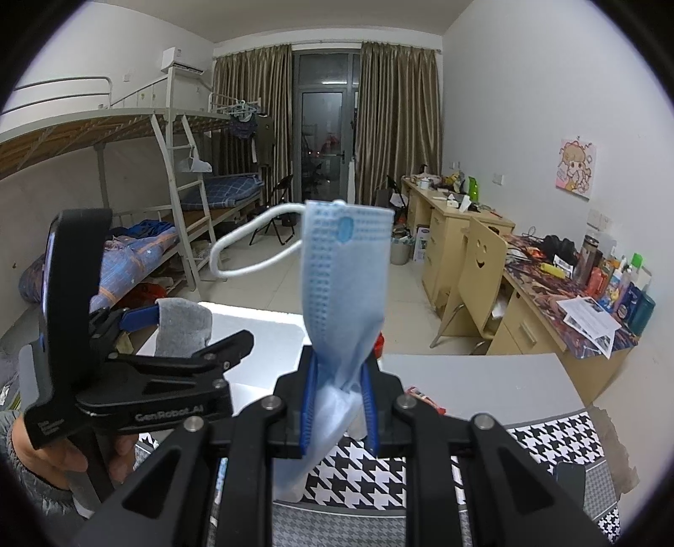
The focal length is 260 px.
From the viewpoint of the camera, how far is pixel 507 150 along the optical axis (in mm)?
1478

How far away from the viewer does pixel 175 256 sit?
214.9 centimetres

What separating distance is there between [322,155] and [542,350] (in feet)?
11.932

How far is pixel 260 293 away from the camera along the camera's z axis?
1.985 meters

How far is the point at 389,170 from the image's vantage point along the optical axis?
3.272 metres

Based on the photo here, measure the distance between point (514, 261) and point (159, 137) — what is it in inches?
82.42

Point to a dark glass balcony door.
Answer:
(322, 139)

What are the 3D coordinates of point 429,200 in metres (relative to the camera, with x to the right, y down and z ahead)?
(0.727, -0.690, 1.885)

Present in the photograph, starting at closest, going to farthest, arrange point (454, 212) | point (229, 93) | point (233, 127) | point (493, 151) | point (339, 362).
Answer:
point (339, 362) < point (454, 212) < point (493, 151) < point (233, 127) < point (229, 93)

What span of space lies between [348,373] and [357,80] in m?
3.982

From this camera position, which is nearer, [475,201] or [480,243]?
[480,243]

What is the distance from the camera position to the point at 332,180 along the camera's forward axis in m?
3.598

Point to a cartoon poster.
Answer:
(576, 168)

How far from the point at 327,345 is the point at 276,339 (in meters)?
0.215

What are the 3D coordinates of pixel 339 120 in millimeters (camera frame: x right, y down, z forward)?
(25, -2378, 3133)

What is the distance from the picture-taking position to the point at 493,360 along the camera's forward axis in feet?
1.434

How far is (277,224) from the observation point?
3352 mm

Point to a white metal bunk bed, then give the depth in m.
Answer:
(169, 113), 1.216 m

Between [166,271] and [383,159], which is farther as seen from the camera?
[383,159]

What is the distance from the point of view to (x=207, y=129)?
264.8 centimetres
